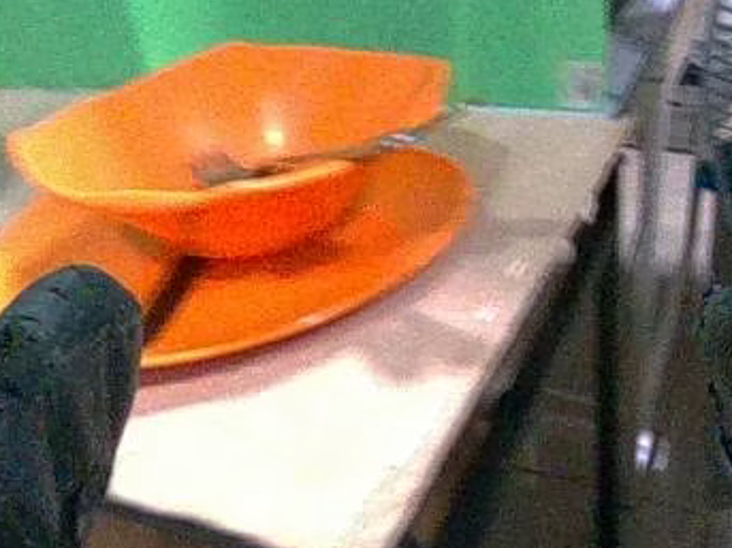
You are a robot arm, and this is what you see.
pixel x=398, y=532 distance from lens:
24 cm
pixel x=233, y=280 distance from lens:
36 cm
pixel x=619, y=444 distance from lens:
97 cm
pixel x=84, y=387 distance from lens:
8 cm
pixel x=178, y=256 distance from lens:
38 cm
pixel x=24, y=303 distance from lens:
8 cm
